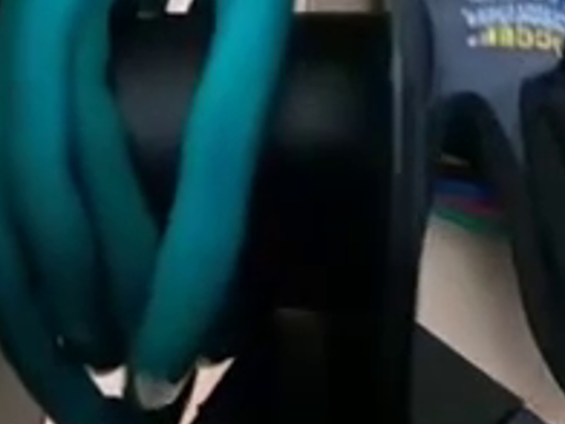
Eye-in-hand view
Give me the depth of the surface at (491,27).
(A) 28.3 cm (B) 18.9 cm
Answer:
A
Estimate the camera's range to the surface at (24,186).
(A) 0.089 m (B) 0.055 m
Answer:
A
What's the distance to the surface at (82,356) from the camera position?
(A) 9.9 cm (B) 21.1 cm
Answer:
A
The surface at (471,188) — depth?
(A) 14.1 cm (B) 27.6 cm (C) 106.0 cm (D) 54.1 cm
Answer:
B
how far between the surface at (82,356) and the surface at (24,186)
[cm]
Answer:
2.0 cm.
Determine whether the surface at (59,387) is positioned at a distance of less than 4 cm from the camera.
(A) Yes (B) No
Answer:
B
